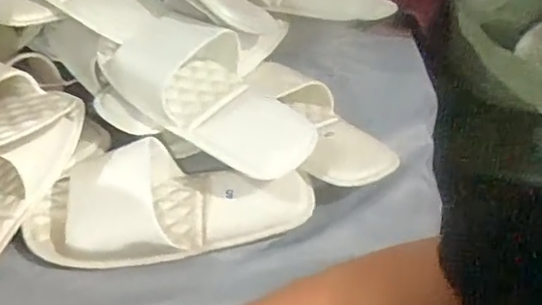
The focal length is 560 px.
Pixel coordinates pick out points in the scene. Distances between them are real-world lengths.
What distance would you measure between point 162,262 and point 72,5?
10.18 inches

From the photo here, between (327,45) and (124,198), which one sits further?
(327,45)

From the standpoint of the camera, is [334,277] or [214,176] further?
[214,176]

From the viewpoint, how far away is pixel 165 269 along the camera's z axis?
0.430 meters

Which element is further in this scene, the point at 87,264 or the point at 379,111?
the point at 379,111

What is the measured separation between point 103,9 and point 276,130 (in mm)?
206

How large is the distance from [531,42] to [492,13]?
0.117m

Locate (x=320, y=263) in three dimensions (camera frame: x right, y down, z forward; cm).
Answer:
(3.8, 8.5, 43.1)

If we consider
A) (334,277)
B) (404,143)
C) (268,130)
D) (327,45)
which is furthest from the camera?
(327,45)

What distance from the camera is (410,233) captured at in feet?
1.499

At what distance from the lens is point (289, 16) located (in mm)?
591

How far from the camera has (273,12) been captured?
0.596 meters

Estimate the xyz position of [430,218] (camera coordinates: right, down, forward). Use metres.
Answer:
(0.134, 0.055, 0.470)

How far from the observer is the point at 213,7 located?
502mm

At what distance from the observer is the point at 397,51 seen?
2.111 feet

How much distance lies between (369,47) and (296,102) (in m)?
0.126

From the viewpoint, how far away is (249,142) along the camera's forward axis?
1.506ft

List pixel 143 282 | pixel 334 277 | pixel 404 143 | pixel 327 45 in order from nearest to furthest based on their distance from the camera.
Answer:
pixel 334 277 < pixel 143 282 < pixel 404 143 < pixel 327 45

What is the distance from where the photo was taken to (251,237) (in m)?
0.444

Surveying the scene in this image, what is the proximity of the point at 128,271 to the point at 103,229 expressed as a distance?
1.48 inches

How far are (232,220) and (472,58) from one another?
392 mm

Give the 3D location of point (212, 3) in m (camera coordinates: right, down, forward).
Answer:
(-0.052, -0.133, 0.502)

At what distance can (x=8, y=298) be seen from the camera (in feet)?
1.367
